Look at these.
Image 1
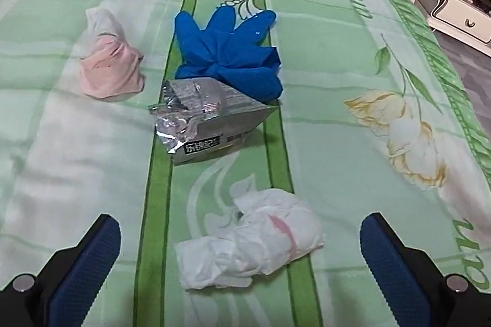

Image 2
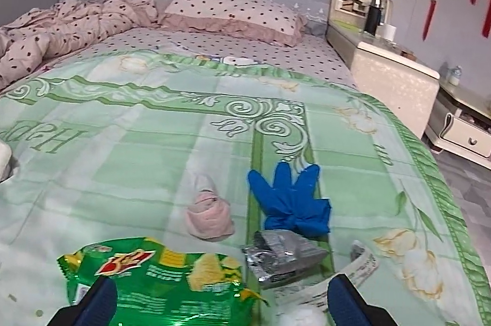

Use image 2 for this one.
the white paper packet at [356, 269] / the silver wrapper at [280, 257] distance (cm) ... 9.1
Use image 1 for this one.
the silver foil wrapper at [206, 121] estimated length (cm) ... 7.6
